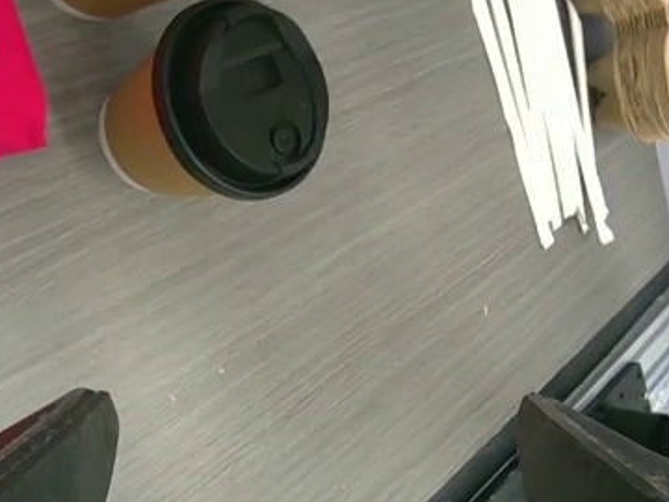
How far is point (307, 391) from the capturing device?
1.503 ft

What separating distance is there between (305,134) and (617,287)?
504 millimetres

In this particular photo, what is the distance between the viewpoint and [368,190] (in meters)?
0.505

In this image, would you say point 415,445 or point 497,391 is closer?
point 415,445

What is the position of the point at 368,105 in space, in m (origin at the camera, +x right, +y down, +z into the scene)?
(0.024, -0.099, 0.510)

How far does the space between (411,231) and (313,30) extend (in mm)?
154

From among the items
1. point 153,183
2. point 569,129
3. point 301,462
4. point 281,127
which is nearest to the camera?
point 281,127

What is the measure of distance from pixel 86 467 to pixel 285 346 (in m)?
0.322

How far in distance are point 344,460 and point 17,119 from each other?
0.287m

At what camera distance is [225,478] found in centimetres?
41.3

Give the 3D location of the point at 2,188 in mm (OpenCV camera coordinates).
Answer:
(-155, -29, 343)

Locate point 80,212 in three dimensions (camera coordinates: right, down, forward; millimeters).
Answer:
(-127, -19, 368)

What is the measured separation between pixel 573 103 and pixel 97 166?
0.459 meters

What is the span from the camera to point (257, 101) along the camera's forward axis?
0.318 m

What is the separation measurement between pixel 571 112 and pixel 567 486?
0.606m

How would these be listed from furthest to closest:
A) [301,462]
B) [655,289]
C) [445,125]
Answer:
[655,289]
[445,125]
[301,462]

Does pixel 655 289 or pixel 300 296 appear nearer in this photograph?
pixel 300 296

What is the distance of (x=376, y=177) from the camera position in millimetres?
512

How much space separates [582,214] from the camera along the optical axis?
2.250ft

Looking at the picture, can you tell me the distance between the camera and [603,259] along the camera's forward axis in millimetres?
715

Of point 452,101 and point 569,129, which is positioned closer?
point 452,101

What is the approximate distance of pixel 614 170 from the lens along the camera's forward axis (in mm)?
740

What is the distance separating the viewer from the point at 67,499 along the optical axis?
11.7 cm
